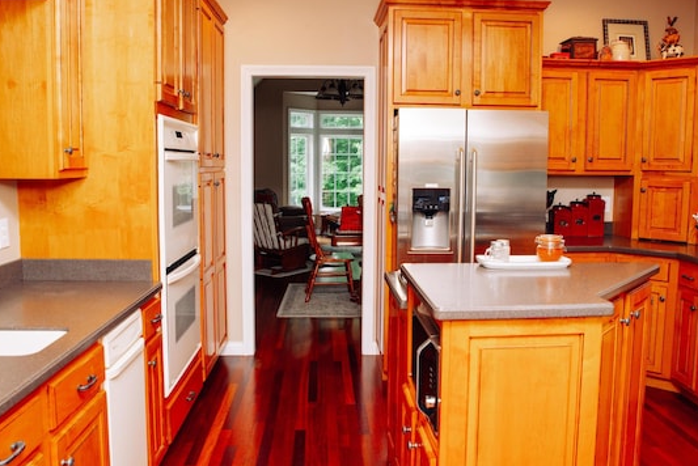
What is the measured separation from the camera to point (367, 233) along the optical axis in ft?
14.3

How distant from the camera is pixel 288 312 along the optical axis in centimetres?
552

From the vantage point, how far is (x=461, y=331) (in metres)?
1.77

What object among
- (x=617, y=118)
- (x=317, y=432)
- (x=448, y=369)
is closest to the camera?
(x=448, y=369)

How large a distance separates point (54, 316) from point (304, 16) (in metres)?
2.86

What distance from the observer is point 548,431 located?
6.03 ft

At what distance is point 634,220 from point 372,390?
221cm

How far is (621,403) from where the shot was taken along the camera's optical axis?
7.09 feet

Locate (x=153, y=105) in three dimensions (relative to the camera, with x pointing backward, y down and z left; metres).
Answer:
(-2.59, -0.57, 0.87)

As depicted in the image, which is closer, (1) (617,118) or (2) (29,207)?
(2) (29,207)

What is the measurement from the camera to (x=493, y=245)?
2.48 meters

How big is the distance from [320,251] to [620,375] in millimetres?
4087

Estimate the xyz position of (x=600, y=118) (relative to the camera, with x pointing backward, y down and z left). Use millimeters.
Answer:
(-4045, -807, -1771)

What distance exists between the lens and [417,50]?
362cm

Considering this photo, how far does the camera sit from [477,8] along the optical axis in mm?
3608

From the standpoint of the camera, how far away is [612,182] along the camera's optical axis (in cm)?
441

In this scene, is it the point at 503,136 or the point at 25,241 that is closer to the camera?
the point at 25,241

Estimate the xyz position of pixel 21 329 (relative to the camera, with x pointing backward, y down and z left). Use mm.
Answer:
(-1946, 318, 1084)

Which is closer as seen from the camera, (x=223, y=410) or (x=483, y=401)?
(x=483, y=401)

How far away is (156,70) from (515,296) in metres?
1.81

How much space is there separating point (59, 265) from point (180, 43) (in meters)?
1.21

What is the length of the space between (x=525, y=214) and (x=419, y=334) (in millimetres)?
1842

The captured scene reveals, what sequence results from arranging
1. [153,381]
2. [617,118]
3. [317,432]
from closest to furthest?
[153,381] → [317,432] → [617,118]
